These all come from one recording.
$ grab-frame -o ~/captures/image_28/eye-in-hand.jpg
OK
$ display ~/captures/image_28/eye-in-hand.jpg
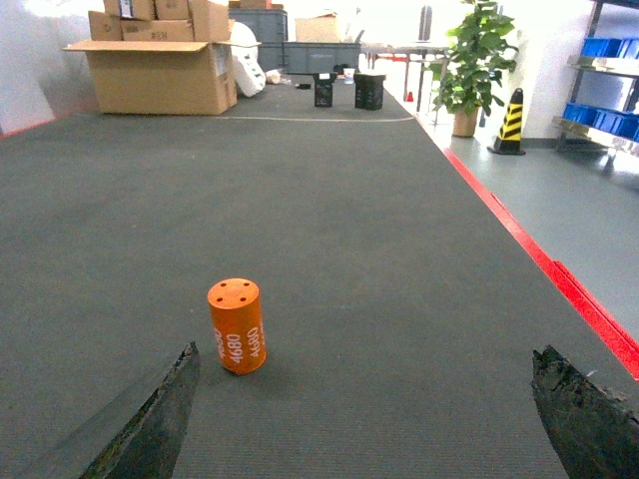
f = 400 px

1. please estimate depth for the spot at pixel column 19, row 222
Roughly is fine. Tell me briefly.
That's 26in.
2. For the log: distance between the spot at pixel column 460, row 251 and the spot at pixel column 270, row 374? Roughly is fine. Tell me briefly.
Straight line: 14in.
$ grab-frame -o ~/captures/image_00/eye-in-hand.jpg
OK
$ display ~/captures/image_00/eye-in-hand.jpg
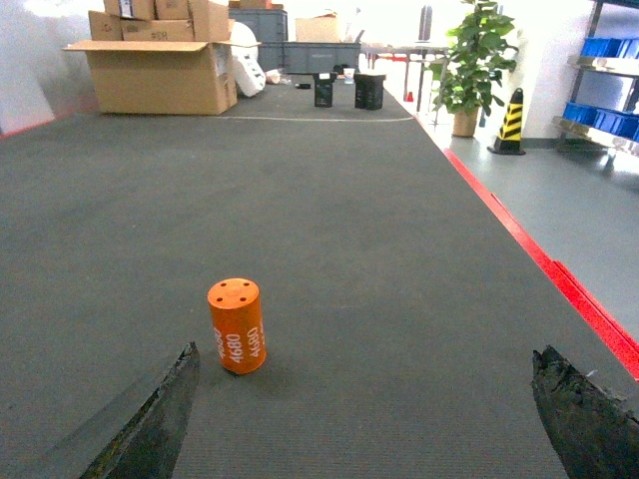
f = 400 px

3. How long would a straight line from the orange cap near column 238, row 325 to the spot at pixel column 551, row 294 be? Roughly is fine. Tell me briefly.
It comes to 15in.
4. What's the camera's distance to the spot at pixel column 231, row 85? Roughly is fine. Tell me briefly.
It's 65in away.
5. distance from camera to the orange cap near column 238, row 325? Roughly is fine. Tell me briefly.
Around 13in.
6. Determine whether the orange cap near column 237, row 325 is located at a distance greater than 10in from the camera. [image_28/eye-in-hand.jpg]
yes
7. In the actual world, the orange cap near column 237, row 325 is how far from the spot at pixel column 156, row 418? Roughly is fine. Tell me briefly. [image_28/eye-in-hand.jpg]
I'd say 11in.
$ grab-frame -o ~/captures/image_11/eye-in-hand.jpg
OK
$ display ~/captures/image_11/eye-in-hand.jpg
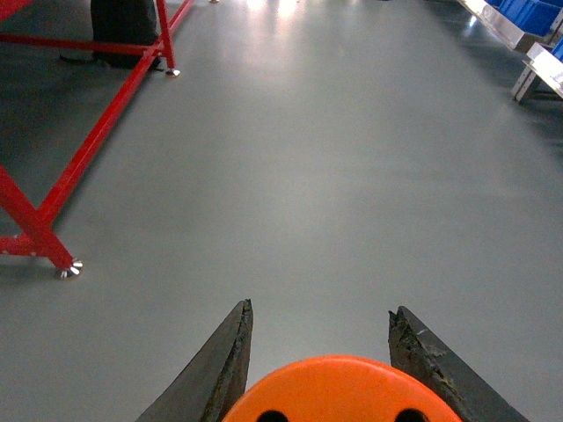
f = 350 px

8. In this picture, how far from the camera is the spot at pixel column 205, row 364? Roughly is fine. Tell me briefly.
The depth is 3in.
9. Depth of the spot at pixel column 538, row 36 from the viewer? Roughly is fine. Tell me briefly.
It's 80in away.
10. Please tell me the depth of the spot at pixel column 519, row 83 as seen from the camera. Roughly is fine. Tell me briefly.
Roughly 87in.
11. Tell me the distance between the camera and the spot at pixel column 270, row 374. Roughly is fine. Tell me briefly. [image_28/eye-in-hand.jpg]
Around 15in.
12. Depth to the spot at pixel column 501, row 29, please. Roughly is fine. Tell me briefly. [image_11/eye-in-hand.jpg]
I'd say 86in.
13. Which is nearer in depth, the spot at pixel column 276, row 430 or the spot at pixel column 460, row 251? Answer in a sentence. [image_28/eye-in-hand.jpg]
The spot at pixel column 276, row 430 is closer to the camera.
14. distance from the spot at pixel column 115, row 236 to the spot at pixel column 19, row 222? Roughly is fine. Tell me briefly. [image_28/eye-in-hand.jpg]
7in or so.
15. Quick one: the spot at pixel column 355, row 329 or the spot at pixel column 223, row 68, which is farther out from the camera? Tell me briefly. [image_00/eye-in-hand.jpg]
The spot at pixel column 223, row 68 is farther.
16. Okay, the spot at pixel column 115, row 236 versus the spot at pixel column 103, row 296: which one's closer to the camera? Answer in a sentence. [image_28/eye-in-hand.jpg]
The closer one is the spot at pixel column 103, row 296.
